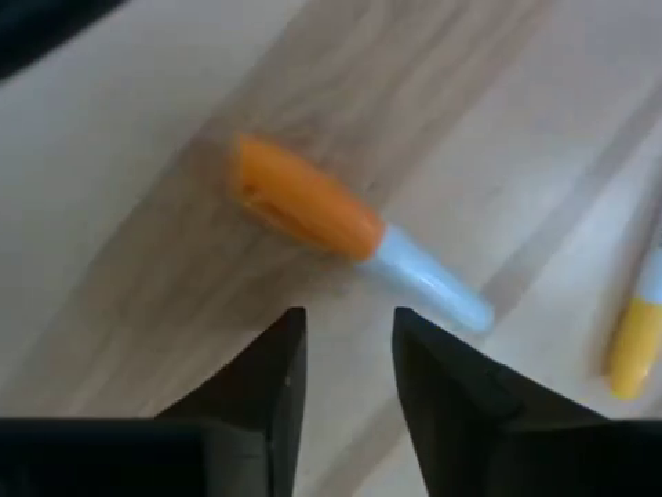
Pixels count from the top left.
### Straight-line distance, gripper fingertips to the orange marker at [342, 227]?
3 cm

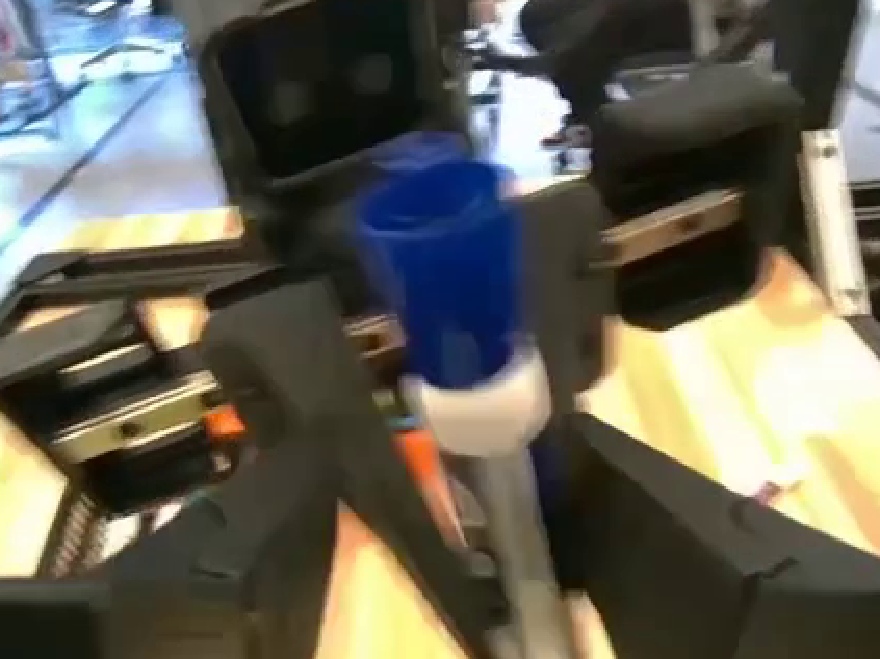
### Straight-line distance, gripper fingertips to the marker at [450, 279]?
4 cm

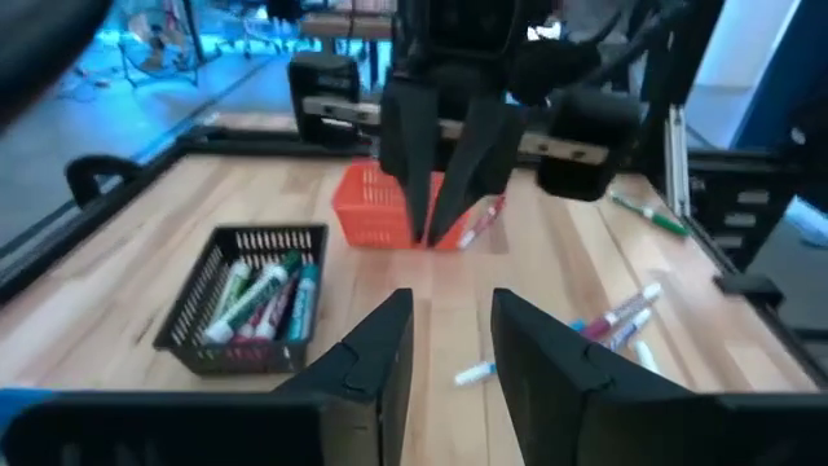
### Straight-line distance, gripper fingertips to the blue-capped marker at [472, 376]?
24 cm

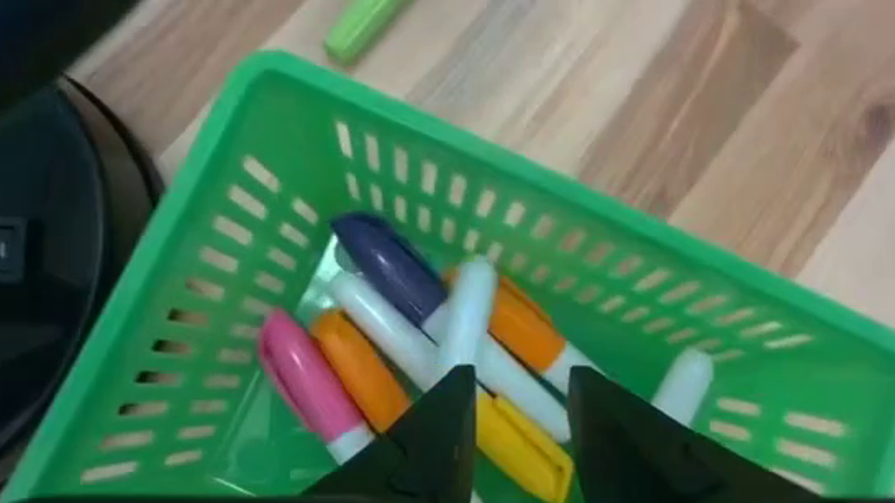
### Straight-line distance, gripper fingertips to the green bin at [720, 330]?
5 cm

